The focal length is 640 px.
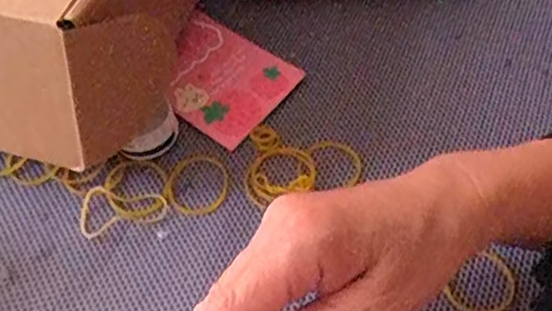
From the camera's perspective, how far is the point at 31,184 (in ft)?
1.17

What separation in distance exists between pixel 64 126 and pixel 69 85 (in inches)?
0.96

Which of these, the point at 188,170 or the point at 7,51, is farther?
the point at 188,170

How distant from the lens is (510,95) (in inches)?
21.40

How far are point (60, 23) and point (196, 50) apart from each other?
13.1 cm

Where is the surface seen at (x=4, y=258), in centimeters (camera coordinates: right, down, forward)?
(-14.2, 5.4, 33.6)

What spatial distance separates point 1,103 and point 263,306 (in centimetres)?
18.2

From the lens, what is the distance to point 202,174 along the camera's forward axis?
0.36 meters

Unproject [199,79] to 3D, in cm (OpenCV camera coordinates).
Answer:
(-4.7, -4.7, 39.5)

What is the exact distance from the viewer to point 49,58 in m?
0.29

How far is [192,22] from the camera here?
1.368 feet

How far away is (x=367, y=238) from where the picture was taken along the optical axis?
230 mm

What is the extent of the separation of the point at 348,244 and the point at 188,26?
23.6cm

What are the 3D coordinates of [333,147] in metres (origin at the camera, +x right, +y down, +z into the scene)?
(0.033, -0.005, 0.361)

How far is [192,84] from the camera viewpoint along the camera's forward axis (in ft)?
1.29

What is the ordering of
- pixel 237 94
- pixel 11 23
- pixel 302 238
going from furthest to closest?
1. pixel 237 94
2. pixel 11 23
3. pixel 302 238

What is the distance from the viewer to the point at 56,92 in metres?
0.30

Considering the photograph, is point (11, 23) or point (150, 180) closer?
point (11, 23)

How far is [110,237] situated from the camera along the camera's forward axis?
34.0 centimetres

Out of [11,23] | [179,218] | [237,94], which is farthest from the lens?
[237,94]

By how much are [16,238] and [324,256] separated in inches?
7.66

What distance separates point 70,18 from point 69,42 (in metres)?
0.01

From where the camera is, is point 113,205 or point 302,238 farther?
point 113,205
